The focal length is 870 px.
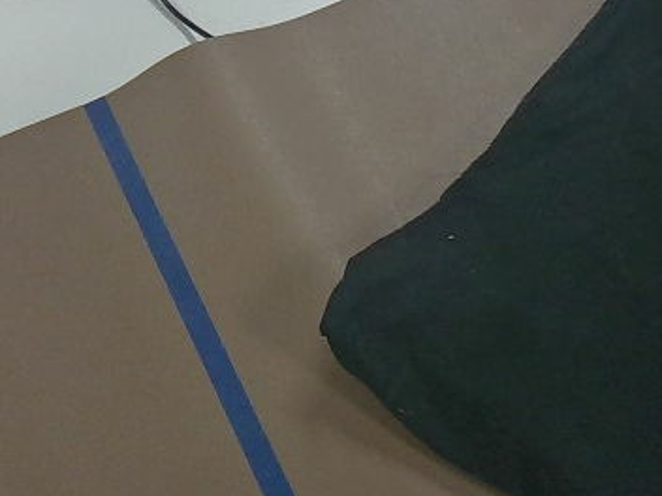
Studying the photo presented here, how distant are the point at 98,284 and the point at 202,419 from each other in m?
0.070

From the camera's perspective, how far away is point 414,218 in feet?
1.175

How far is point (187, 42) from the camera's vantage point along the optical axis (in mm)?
526

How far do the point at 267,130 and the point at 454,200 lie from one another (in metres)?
0.089

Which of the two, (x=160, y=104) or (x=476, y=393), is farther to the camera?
(x=160, y=104)

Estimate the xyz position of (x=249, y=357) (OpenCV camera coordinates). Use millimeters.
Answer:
(-32, 43, 348)

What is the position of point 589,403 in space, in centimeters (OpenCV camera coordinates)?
(9.8, 5.9, 33.3)

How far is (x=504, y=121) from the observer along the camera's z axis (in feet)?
1.288

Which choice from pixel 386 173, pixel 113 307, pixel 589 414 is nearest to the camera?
pixel 589 414

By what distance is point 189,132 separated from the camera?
383mm

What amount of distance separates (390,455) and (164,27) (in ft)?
1.031

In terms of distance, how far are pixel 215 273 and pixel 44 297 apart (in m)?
0.068

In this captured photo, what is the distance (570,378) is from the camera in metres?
0.337

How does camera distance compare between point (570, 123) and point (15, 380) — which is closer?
point (15, 380)

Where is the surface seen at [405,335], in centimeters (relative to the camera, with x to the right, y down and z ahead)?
(2.8, 3.3, 33.4)

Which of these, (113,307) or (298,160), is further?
(298,160)

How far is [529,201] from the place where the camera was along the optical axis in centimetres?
36.1

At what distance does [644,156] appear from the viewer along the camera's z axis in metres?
0.372

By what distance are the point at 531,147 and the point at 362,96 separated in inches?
3.13

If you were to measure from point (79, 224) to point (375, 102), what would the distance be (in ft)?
0.454

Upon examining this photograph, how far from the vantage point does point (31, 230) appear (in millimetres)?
366

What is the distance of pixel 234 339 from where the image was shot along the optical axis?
0.351m

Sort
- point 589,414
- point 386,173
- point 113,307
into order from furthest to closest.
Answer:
point 386,173
point 113,307
point 589,414
